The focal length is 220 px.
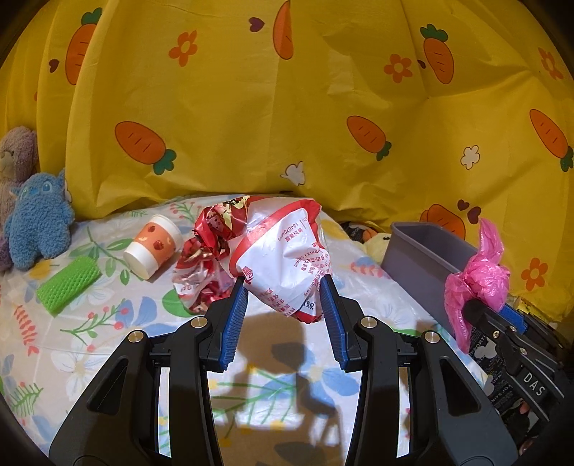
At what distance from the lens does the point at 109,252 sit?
11.42 inches

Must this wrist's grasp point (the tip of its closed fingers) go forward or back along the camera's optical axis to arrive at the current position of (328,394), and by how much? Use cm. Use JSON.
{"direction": "forward", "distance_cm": 3.8}

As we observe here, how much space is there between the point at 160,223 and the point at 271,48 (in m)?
0.341

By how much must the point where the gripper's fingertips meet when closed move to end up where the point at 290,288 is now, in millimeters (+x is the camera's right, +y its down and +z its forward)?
(3, -4, -21)

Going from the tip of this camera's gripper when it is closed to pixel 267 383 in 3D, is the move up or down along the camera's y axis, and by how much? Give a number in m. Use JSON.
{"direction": "down", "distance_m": 0.118}

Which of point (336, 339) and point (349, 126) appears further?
point (349, 126)

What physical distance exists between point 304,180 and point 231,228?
38.0cm

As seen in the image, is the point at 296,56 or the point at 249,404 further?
the point at 296,56

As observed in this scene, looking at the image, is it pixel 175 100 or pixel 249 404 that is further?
pixel 175 100

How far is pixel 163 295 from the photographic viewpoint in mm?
252

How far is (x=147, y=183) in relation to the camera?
0.431m

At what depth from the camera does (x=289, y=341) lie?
0.224 metres

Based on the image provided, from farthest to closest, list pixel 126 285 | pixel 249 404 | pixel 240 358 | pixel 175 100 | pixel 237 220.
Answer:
pixel 175 100 → pixel 126 285 → pixel 240 358 → pixel 249 404 → pixel 237 220

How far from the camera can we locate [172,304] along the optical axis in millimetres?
242

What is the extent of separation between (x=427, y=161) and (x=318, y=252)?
594 millimetres

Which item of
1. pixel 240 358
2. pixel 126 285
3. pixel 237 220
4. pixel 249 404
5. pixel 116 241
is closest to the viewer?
pixel 237 220

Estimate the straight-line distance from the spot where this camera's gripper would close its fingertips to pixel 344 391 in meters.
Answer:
0.152

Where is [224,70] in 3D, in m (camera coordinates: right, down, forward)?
(-0.109, -0.286, 0.308)

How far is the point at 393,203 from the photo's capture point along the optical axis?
633 millimetres

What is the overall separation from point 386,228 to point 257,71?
1.894ft

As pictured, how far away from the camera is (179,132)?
1.295ft

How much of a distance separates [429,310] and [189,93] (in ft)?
1.896

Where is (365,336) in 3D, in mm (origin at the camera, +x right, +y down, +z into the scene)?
(30, 40, 70)

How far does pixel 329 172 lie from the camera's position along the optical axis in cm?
53.9

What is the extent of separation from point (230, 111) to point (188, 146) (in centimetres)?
12.8

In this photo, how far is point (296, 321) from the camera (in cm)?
25.0

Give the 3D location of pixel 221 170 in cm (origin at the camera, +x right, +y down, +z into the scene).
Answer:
(-13.4, -12.3, 44.3)
